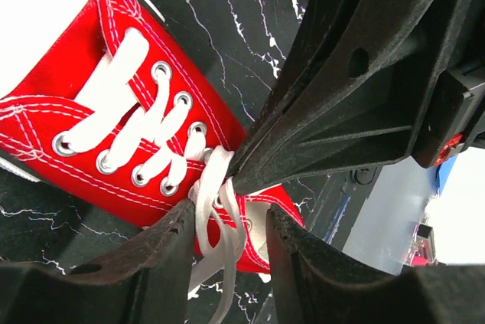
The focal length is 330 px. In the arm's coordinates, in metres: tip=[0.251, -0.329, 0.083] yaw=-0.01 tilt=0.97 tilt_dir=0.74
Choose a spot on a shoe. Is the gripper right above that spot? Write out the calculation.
Shoe: pixel (60, 85)
Where the gripper would land: (218, 200)
Gap right in the image ~ -0.056 m
Gap up in the image ~ 0.053 m
Image right, in the arm's axes = (cos(yaw), sin(yaw)) = (cos(-0.01), sin(-0.01)) = (1.000, -0.010)
Image up, in the arm's axes = (-sin(yaw), cos(yaw)) = (0.010, 1.000)
Move = gap right * image right + gap up * image up = -0.056 * (1.000, -0.010) + 0.053 * (0.010, 1.000) = (-0.055, 0.054) m
Goal = tip + move = (0.251, -0.329) + (-0.055, 0.054) = (0.196, -0.275) m
Distance to move = sqrt((-0.055)**2 + 0.054**2) = 0.077 m
Lined up (within 0.02 m)? 0.077 >= 0.02, so no
